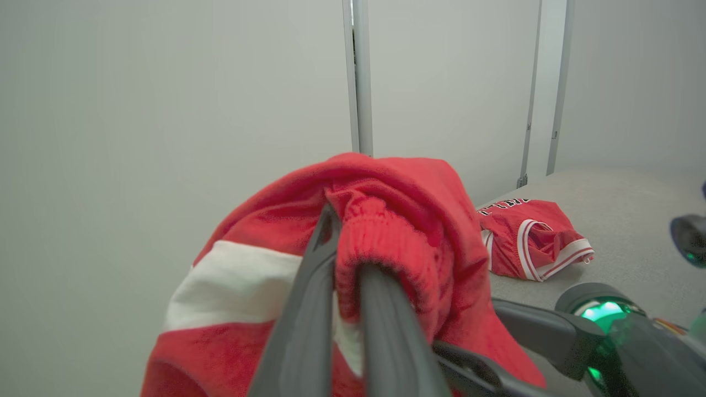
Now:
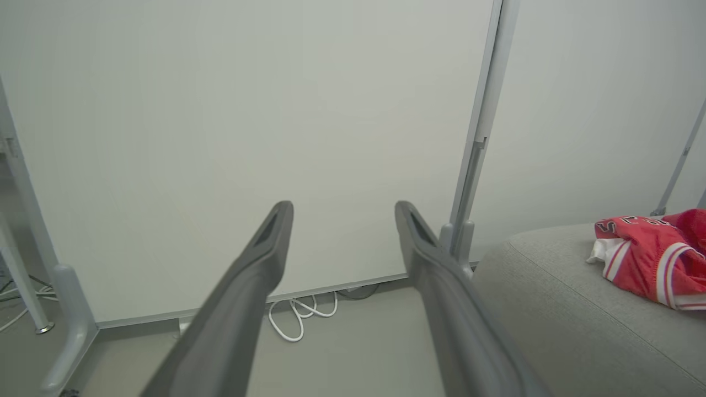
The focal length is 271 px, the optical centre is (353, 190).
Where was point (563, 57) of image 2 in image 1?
[420, 72]
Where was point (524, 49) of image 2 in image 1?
[385, 72]
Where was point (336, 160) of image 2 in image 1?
[225, 212]
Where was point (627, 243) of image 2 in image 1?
[491, 236]
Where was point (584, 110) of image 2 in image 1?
[447, 113]
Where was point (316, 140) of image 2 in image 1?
[195, 197]
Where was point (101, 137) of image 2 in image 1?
out of view
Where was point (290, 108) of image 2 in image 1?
[154, 171]
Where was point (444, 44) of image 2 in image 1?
[310, 78]
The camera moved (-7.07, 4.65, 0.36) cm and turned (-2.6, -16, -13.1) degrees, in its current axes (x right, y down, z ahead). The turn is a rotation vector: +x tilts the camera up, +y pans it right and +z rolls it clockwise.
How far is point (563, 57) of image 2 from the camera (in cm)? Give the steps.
Match in image 1: (420, 72)
Lens distortion: too large to triangulate
Estimated depth ≈ 72.9 cm
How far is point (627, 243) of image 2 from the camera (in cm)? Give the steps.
Match in image 1: (491, 236)
Lens distortion: too large to triangulate
Estimated depth ≈ 39.5 cm
